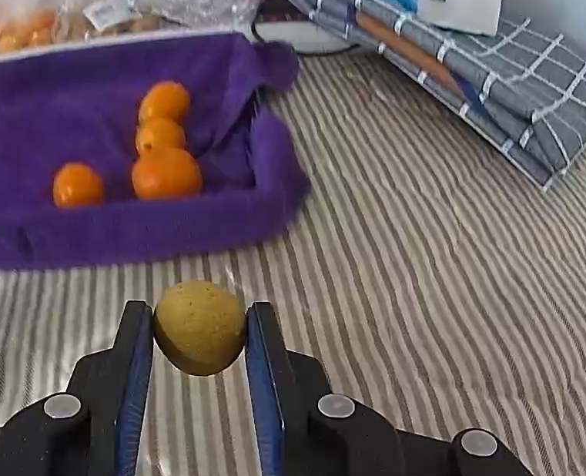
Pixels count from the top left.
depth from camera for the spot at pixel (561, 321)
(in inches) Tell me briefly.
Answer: The estimated depth of the spot at pixel (561, 321) from the camera is 9.4 in.
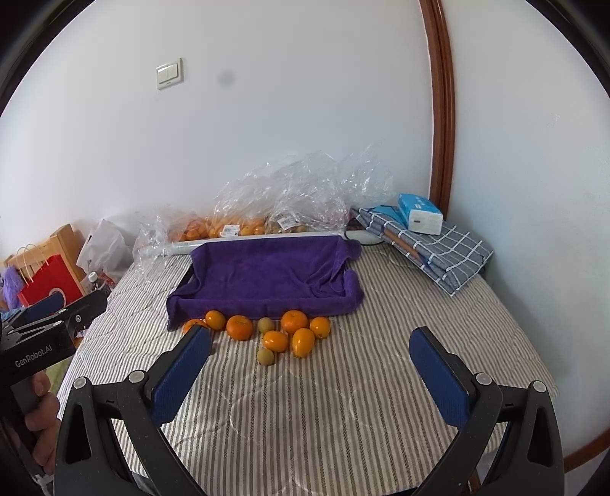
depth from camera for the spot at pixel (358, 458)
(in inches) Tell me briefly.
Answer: The estimated depth of the spot at pixel (358, 458) from the camera is 7.4 in.
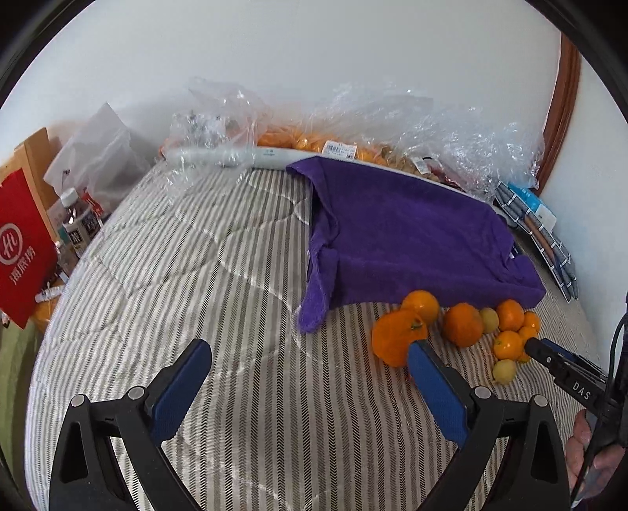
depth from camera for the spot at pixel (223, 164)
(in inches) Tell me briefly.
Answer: The estimated depth of the spot at pixel (223, 164) from the camera is 12.5 in.
